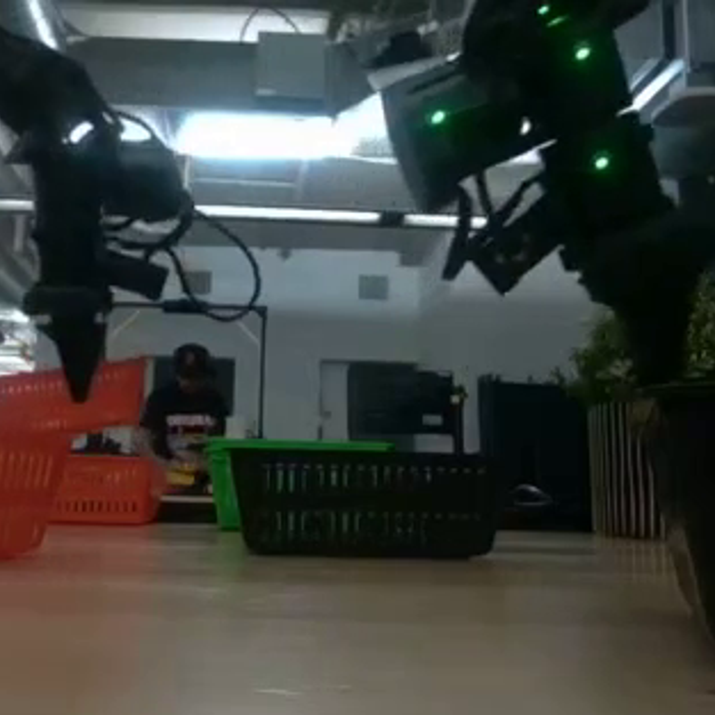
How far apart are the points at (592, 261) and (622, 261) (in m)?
0.01
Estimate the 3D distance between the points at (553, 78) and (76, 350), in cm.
41.6
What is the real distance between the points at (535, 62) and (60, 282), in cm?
38.8
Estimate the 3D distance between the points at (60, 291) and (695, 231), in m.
0.41
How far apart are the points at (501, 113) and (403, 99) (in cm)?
5.5
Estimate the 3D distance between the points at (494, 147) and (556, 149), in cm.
3.7
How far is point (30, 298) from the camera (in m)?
0.56
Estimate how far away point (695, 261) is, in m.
0.35
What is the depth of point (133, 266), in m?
0.63
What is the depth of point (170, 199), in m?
0.68
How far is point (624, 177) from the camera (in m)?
0.41
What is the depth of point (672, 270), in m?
0.36
